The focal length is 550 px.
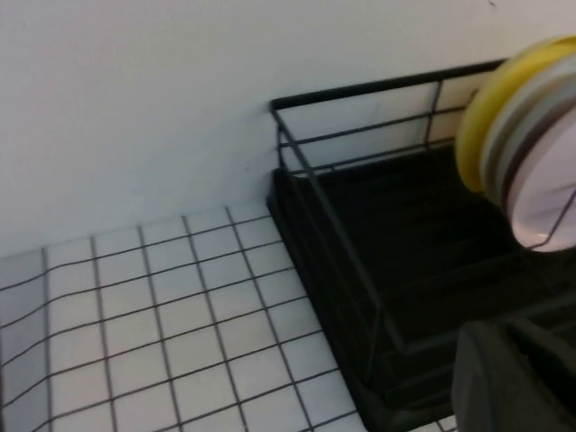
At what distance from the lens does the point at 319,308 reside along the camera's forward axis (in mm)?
514

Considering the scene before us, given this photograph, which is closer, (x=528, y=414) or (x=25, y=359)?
(x=528, y=414)

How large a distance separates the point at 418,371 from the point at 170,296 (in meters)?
0.236

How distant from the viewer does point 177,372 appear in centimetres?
46.7

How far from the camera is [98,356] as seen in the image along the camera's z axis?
0.472 metres

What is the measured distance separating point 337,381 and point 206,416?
0.114 meters

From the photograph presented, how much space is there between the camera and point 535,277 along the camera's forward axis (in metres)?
0.552

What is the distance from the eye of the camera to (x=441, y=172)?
2.182ft

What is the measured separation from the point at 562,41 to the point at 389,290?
28.5cm

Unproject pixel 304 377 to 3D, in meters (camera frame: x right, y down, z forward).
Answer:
(0.012, 0.134, 0.471)

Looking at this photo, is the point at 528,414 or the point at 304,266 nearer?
the point at 528,414

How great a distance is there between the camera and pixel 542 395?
84 mm

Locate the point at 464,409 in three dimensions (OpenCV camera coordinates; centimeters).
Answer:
(3.4, 3.7, 10.8)

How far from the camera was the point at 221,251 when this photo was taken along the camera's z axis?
22.35 inches

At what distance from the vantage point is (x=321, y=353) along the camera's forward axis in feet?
1.605

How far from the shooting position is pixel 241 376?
468 millimetres

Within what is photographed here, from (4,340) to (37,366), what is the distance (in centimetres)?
4.5

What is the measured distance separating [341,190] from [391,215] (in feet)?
0.220

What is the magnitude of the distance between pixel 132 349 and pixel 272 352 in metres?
0.121

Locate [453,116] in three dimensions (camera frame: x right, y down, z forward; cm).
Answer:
(19.0, -12.2, 64.2)
